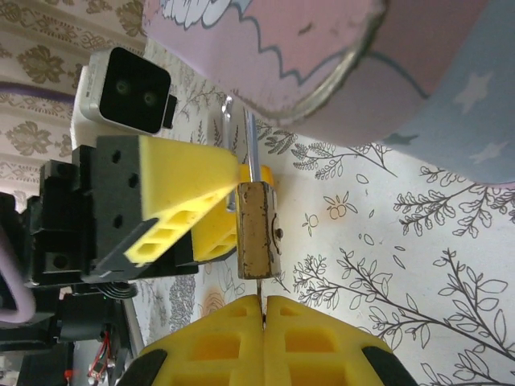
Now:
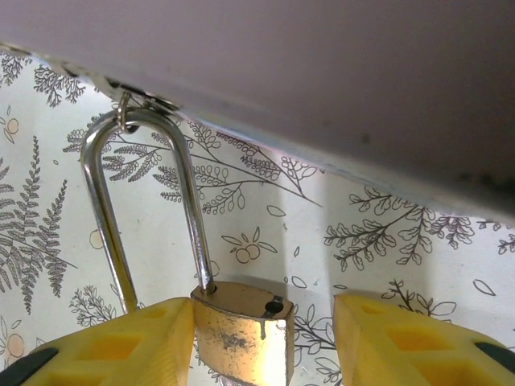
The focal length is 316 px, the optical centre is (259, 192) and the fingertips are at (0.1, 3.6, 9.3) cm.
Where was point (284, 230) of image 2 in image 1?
[365, 195]
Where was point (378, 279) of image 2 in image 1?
[434, 246]
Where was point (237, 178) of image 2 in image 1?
[340, 152]
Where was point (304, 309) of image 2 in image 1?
[369, 262]
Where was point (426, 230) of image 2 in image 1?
[487, 204]
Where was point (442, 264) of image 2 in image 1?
[500, 240]
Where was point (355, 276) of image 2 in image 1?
[413, 240]
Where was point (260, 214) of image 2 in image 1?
[351, 181]
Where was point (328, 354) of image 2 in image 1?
[380, 305]
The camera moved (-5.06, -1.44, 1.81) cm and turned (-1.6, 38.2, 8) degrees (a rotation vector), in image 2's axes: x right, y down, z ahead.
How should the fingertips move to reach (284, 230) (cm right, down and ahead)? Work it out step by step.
Same point in image 1: (365, 195)
Lens distortion: small
Corrected for the turn = (365, 195) rotated by (1.6, -38.2, -8) degrees = (146, 186)
Shift in x = 146 - 284 = -138 px
Pixels from centre = 146 - 259 = -113 px
Depth = (focal length * move right - pixels from centre * move ahead) / shift = (316 * (-5.06) - (-113) * 1.81) / (-138) = (-1598.96 - (-204.53)) / (-138) = -1394.43 / (-138) = 10.1 cm
Right of the camera = (x - centre x) * depth / focal length = (284 - 259) * 10.1 / 316 = 0.8 cm
Down from the camera = (y - centre y) * depth / focal length = (230 - 192) * 10.1 / 316 = 1.2 cm
From the fingertips = (right, down, depth) - fingertips = (0.8, 1.2, 10.1) - (0.1, 3.6, 9.3) = (0.7, -2.4, 0.8) cm
Between the fingers? no
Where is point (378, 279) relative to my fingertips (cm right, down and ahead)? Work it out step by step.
Same point in image 1: (434, 246)
Lens distortion: small
Corrected for the turn = (434, 246) rotated by (1.6, -38.2, -8) degrees = (213, 223)
Shift in x = 213 - 378 = -165 px
Pixels from centre = 213 - 259 = -46 px
Depth = (focal length * move right - pixels from centre * move ahead) / shift = (316 * (-5.06) - (-46) * 1.81) / (-165) = (-1598.96 - (-83.26)) / (-165) = -1515.7 / (-165) = 9.2 cm
Right of the camera = (x - centre x) * depth / focal length = (378 - 259) * 9.2 / 316 = 3.5 cm
Down from the camera = (y - centre y) * depth / focal length = (279 - 192) * 9.2 / 316 = 2.5 cm
From the fingertips = (right, down, depth) - fingertips = (3.5, 2.5, 9.2) - (0.1, 3.6, 9.3) = (3.4, -1.1, -0.1) cm
Between the fingers? maybe
